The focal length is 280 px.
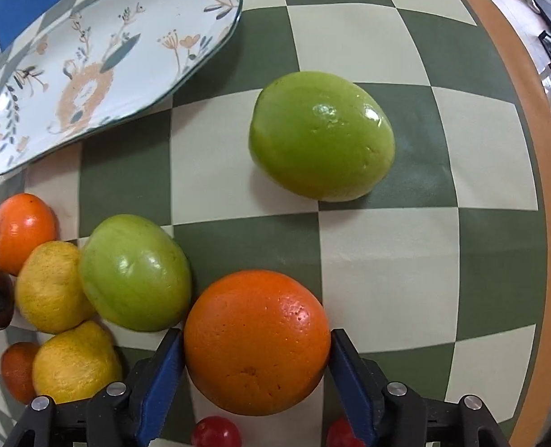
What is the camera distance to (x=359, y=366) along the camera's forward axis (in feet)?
0.26

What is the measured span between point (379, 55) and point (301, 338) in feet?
0.54

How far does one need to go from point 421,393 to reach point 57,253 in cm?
22.7

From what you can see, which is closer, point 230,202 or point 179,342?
point 179,342

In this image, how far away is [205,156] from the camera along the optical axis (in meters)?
0.15

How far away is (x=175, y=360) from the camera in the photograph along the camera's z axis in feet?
0.29

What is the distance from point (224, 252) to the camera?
14.4cm

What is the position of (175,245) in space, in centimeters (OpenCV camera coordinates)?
(-4.8, 1.0, 12.7)

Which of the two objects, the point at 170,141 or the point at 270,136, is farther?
the point at 170,141

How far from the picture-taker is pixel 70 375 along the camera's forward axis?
10.1cm

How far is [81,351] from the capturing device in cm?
11.4

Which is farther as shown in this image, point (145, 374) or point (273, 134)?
point (273, 134)

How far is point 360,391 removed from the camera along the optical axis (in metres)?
0.07

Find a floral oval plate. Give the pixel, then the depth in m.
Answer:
(113, 61), 0.159 m

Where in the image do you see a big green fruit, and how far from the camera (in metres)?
(320, 135), 0.093 metres

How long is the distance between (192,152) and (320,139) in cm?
8.6

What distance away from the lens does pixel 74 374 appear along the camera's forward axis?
0.10m

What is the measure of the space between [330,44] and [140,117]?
5.10 inches

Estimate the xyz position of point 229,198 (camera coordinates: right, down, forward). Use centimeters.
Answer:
(-2.4, -1.3, 14.6)

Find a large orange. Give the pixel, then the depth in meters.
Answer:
(257, 343), 0.087 meters
